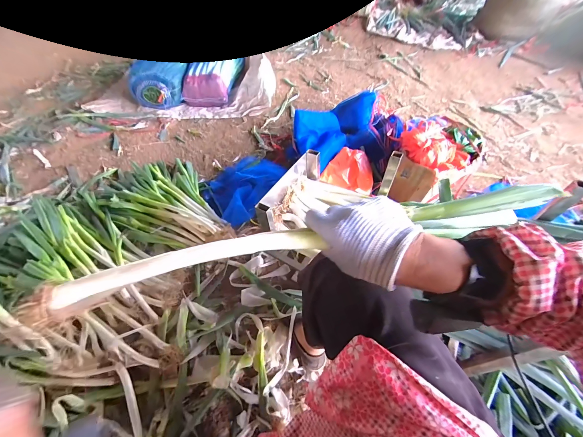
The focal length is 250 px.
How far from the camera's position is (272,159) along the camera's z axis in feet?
4.28

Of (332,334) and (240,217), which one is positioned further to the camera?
(240,217)

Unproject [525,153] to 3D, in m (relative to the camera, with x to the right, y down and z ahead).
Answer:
(1.270, -0.351, 1.343)

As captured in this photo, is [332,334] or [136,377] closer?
[332,334]

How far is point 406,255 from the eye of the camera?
0.23 metres

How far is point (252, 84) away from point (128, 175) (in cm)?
96.0

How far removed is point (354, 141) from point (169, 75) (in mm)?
1201

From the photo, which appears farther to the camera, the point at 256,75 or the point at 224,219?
the point at 256,75

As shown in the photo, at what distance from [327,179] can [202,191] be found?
0.60m

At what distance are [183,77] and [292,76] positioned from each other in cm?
76.3

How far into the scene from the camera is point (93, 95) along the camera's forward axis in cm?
178.7

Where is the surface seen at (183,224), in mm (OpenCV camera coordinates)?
(-428, 23, 986)

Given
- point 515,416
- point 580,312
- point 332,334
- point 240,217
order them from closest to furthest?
point 580,312, point 332,334, point 515,416, point 240,217

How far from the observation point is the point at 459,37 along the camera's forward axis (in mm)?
2120

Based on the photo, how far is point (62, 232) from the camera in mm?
915

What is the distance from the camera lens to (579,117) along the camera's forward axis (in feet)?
4.89

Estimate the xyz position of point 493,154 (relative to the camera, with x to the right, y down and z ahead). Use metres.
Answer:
(1.070, -0.340, 1.310)

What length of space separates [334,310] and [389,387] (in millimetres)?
127

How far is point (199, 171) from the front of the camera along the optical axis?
1.27 metres

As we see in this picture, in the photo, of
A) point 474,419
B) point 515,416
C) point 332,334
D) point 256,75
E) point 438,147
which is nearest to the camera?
point 474,419

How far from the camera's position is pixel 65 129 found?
1509 mm

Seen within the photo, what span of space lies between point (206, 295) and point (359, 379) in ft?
2.13

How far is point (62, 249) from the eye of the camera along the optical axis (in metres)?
0.88
